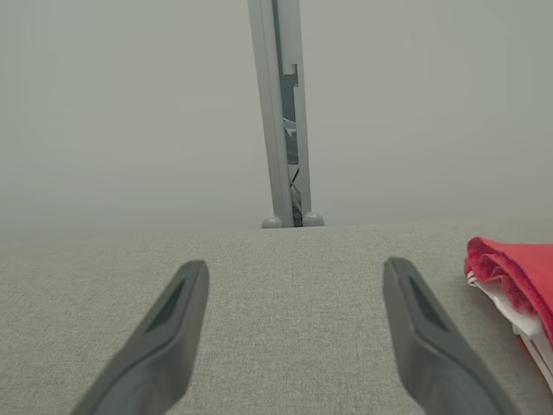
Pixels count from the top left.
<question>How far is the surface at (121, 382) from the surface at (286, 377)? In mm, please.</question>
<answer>227 mm</answer>
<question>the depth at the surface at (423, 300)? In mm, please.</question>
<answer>90 mm</answer>
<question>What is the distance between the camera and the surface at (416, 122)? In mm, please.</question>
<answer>723 mm</answer>
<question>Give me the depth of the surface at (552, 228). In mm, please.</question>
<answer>445 mm</answer>
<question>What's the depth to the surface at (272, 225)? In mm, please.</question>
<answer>811 mm</answer>
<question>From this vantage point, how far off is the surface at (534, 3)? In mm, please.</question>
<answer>636 mm</answer>
